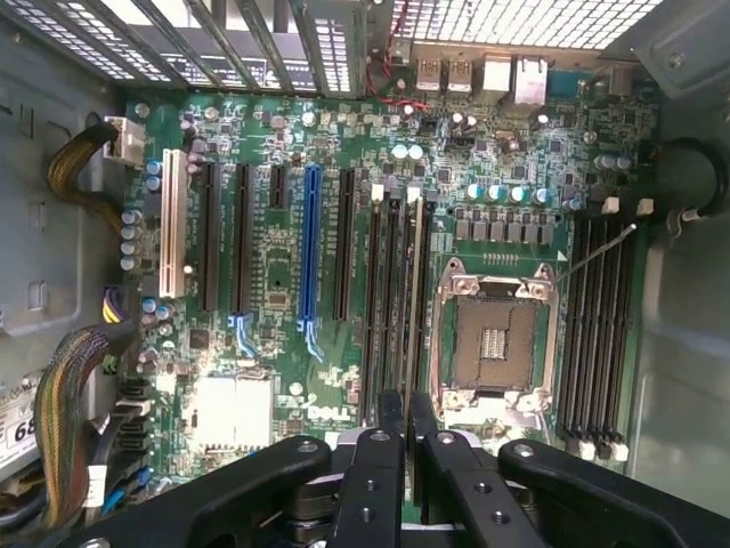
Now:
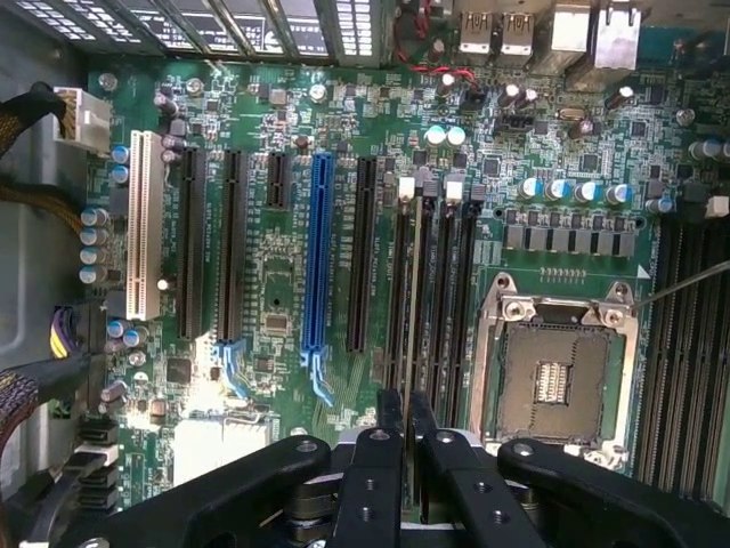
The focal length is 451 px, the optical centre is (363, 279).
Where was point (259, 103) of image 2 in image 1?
[262, 126]
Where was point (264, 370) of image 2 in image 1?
[267, 337]
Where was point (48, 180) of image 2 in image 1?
[96, 188]
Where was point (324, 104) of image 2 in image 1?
[313, 127]
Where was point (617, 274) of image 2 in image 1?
[542, 258]
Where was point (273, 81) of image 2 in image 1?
[273, 109]
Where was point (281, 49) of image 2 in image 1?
[279, 85]
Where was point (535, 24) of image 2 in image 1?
[473, 68]
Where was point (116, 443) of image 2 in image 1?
[149, 398]
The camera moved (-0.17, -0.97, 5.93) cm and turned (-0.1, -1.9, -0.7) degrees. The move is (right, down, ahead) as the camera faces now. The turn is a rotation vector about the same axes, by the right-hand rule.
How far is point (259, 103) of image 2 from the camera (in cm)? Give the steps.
Match in image 1: (262, 126)
Lens distortion: small
Corrected for the turn = (262, 126) rotated by (0.1, 1.9, 0.7) degrees = (279, 125)
Parallax in y = 125 - 103 = 22 px
Pixels from centre = 125 - 279 = -154 px
Depth = (focal length * move down - pixels from centre * move ahead) / parallax = (451 * (-0.97) - (-154) * 5.93) / 22 = (-437.47 - (-913.22)) / 22 = 475.75 / 22 = 21.6 cm
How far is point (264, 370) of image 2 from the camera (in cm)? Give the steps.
Match in image 1: (267, 337)
Lens distortion: small
Corrected for the turn = (267, 337) rotated by (0.1, 1.9, 0.7) degrees = (282, 335)
Parallax in y = 335 - 370 = -35 px
Pixels from centre = 335 - 279 = 56 px
Depth = (focal length * move down - pixels from centre * move ahead) / parallax = (451 * (-0.97) - 56 * 5.93) / (-35) = (-437.47 - 332.08) / (-35) = -769.55 / (-35) = 22.0 cm
